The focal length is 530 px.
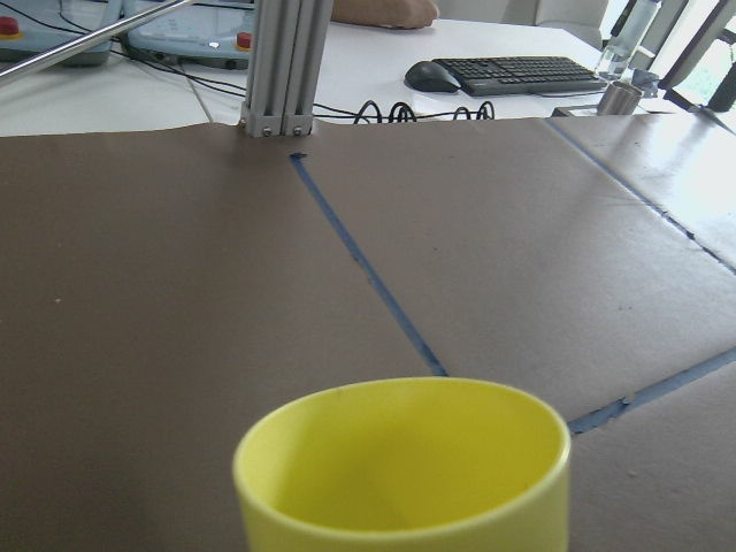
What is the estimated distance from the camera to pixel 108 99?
683 mm

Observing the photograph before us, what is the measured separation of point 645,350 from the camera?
42.9 cm

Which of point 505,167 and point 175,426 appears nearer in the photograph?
point 175,426

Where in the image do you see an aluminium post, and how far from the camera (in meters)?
(281, 63), 0.506 meters

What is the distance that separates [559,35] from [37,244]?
1.520m

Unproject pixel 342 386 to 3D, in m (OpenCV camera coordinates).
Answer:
(-0.016, 0.067, 0.332)

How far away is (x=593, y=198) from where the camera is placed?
608mm

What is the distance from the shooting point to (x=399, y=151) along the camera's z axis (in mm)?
583

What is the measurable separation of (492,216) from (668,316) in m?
0.180

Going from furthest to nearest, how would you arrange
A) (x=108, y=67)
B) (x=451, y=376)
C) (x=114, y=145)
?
(x=108, y=67), (x=114, y=145), (x=451, y=376)

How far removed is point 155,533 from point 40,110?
0.576 metres

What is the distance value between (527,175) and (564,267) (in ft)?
0.536

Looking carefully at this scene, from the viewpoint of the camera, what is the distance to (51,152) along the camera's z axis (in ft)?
1.451

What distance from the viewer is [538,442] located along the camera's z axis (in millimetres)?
135

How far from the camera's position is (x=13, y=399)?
278 mm

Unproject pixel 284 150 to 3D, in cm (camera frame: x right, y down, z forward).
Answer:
(-8.3, -12.8, 53.1)

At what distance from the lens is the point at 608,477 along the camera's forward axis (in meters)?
0.329

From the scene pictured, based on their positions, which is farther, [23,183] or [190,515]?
[23,183]
